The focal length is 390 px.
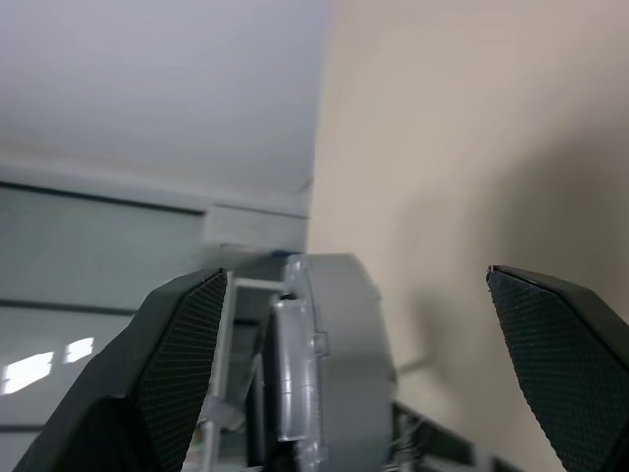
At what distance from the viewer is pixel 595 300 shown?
7.3cm

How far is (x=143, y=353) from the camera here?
6.1 centimetres

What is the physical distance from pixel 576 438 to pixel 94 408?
0.263 feet

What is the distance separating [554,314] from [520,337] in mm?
16

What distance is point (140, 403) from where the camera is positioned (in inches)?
2.27

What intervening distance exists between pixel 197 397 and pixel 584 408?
7.2cm

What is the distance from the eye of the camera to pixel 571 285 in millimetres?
79

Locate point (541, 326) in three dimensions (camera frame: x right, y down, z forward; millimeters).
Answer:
(45, 18, 78)

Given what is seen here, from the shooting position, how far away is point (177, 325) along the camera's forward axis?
70mm

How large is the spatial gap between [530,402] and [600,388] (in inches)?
0.91

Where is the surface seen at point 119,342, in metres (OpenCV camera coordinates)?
(-0.032, 0.018, 0.064)

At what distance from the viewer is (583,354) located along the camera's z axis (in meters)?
0.067

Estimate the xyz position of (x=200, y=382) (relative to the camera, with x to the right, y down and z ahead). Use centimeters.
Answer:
(-2.4, 3.0, 8.1)

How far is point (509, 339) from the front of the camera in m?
0.094

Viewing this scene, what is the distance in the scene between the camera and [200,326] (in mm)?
82

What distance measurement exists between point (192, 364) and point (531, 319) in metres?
0.070

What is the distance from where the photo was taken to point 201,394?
0.268ft
